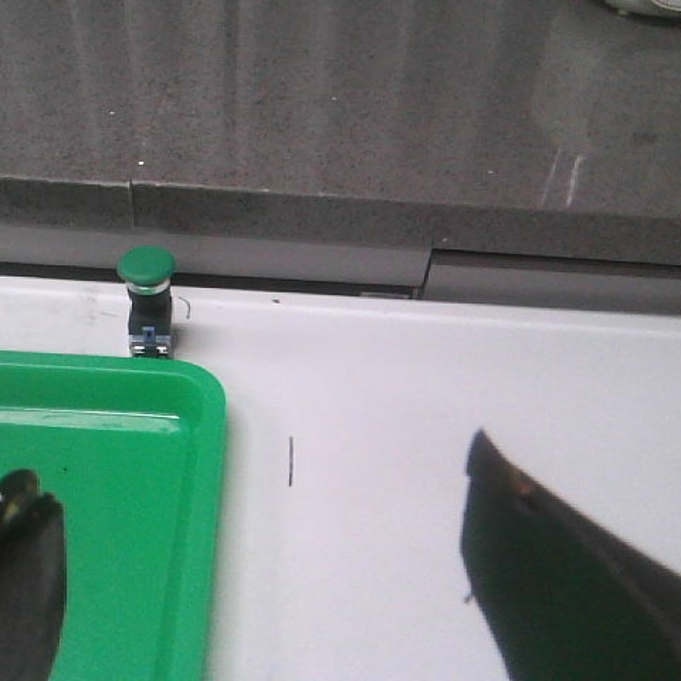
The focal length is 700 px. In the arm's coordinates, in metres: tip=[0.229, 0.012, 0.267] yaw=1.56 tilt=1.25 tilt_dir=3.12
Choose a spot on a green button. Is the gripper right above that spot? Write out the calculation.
Green button: pixel (145, 266)
Where the gripper would land: below the picture
Gap right in the picture ≈ -0.067 m
Gap up in the picture ≈ 0.307 m
Picture right, in the arm's axes = (cos(yaw), sin(yaw)) = (cos(1.56), sin(1.56)) = (0.011, 1.000)
Picture up, in the arm's axes = (-sin(yaw), cos(yaw)) = (-1.000, 0.011)
Move = gap right × picture right + gap up × picture up = -0.067 × (0.011, 1.000) + 0.307 × (-1.000, 0.011) = (-0.308, -0.064) m
New position = tip + move = (0.229, 0.012) + (-0.308, -0.064) = (-0.079, -0.052) m
Distance to move = √((-0.308)² + (-0.064)²) = 0.315 m
Lined up (within 0.02 m)? 0.315 ≥ 0.02, so no
